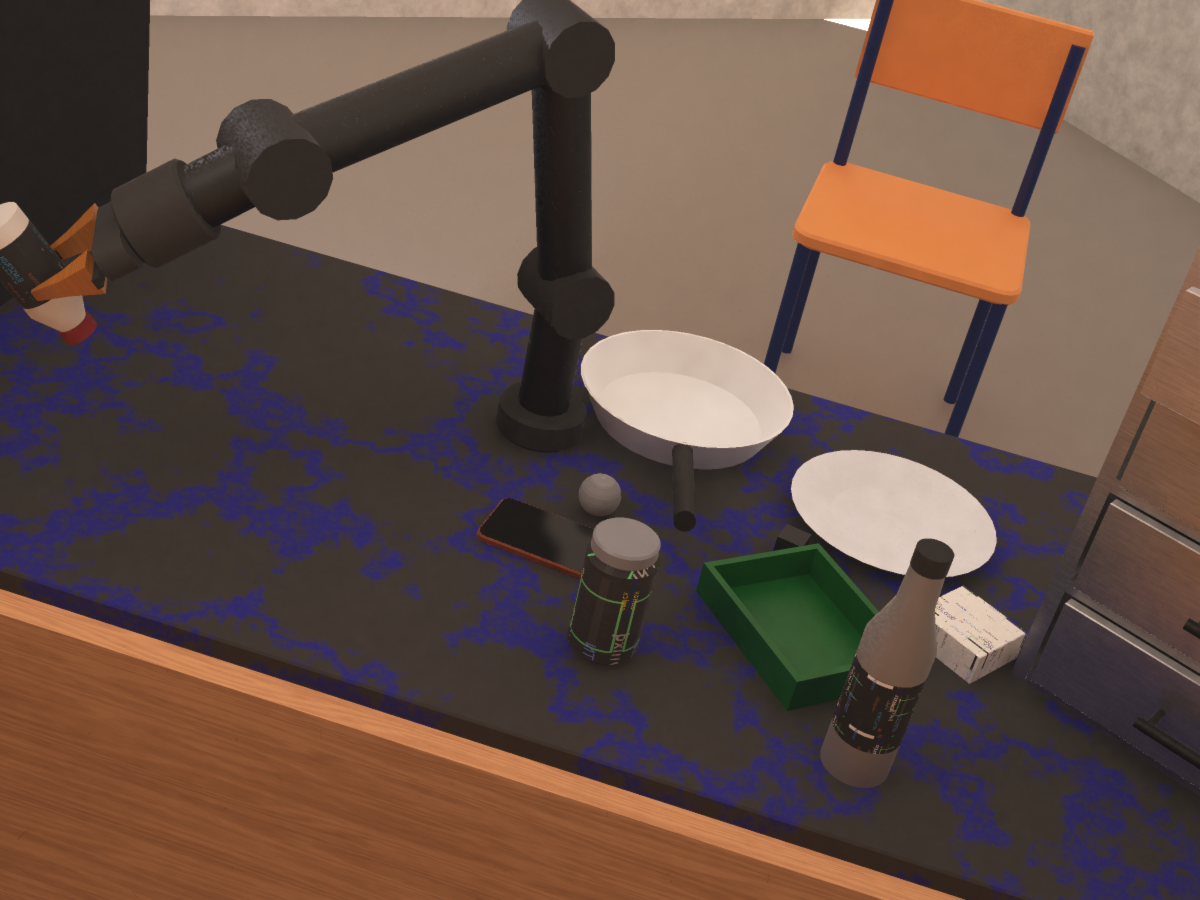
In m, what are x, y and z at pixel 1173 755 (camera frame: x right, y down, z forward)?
(0.503, 0.268, 1.348)

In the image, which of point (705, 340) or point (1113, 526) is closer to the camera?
point (1113, 526)

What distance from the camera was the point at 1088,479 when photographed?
177.7 centimetres

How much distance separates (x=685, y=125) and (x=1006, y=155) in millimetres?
1057

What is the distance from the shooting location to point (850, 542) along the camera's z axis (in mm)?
1571

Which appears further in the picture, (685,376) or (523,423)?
(685,376)

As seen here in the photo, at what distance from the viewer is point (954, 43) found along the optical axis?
3031 millimetres

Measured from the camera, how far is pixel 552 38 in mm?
1341

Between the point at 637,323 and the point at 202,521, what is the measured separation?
210.5 centimetres

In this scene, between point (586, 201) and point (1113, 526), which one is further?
point (586, 201)

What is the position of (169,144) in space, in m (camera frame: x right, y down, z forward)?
(-1.055, -0.749, 3.767)

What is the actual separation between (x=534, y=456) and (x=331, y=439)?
0.21 metres

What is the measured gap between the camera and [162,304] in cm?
172.4

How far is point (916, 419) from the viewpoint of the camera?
331.9 centimetres

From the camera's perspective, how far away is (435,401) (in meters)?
1.66

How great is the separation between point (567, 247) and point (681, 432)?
0.29 metres

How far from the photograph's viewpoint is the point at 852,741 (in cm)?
126.7

